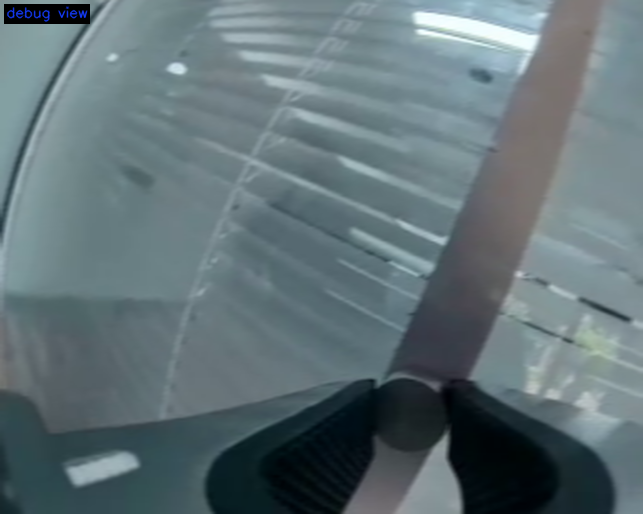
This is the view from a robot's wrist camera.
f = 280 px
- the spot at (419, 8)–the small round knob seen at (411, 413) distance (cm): 28.8
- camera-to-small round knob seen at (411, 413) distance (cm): 9.4
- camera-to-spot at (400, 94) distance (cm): 17.5
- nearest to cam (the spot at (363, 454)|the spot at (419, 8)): spot at (363, 454)
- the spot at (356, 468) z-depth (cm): 8.9
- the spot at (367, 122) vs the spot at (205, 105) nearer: spot at (367, 122)
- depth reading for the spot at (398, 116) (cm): 17.3
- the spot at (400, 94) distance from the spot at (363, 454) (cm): 21.0
